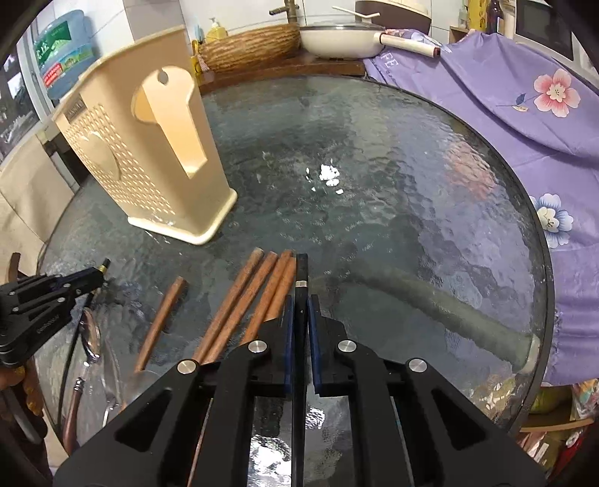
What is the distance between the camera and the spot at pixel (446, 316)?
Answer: Around 12.0 cm.
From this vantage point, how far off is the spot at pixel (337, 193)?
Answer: Looks like 19.4 cm.
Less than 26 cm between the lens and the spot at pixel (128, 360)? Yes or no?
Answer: yes
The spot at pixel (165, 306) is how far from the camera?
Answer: Its depth is about 14.3 cm.
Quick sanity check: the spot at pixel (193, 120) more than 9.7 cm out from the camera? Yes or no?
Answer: yes
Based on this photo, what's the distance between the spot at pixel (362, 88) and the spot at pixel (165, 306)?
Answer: Straight line: 46.0 cm.
